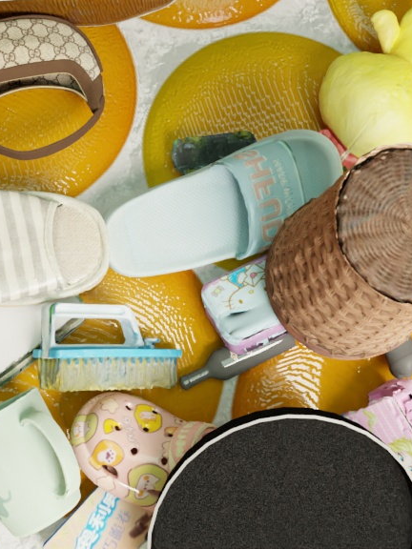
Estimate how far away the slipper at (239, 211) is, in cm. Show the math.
Edges: (109, 263), (340, 158)
Real size parallel to the image plane ≈ 23.8 cm
Size in pixels = √((340 − 109)² + (263 − 158)²) = 254 px
Focal length ≈ 880 px
Depth = focal length × real size ÷ size in pixels = 880 × 23.8 ÷ 254 = 82.5 cm
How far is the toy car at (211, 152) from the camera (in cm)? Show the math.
Edges: (173, 165), (252, 133)
Real size parallel to the image plane ≈ 8.5 cm
Size in pixels = √((252 − 173)² + (165 − 133)²) = 85 px
Depth = focal length × real size ÷ size in pixels = 880 × 8.5 ÷ 85 = 88.0 cm
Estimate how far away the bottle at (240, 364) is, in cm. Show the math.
Edges: (178, 382), (291, 335)
Real size parallel to the image plane ≈ 11.4 cm
Size in pixels = √((291 − 178)² + (382 − 335)²) = 122 px
Depth = focal length × real size ÷ size in pixels = 880 × 11.4 ÷ 122 = 82.2 cm
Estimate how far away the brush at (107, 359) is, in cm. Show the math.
Edges: (33, 351), (181, 351)
Real size parallel to the image plane ≈ 13.2 cm
Size in pixels = 181 − 33 = 148 px
Depth = focal length × real size ÷ size in pixels = 880 × 13.2 ÷ 148 = 78.5 cm
